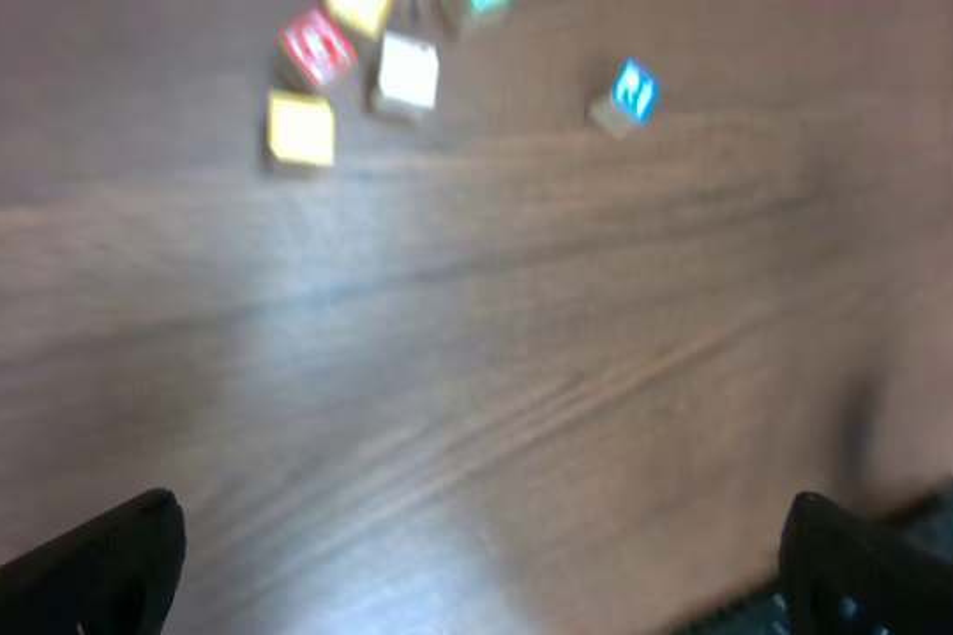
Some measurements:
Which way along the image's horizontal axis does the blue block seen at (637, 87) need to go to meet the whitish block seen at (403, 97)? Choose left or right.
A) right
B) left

B) left

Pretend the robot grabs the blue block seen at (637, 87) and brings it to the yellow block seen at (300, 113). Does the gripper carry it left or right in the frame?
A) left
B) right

A) left

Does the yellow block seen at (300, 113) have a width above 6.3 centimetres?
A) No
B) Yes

A) No

